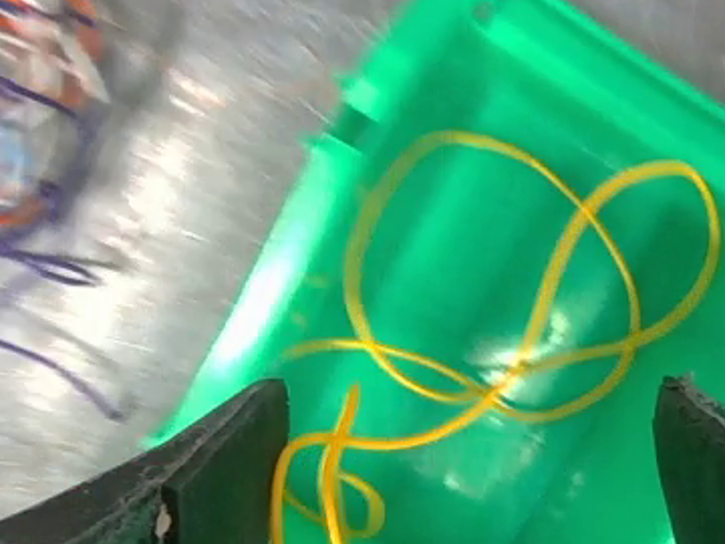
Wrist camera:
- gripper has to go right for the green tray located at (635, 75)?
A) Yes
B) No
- A
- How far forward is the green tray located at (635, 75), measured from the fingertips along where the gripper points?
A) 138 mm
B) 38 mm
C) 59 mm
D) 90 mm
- D
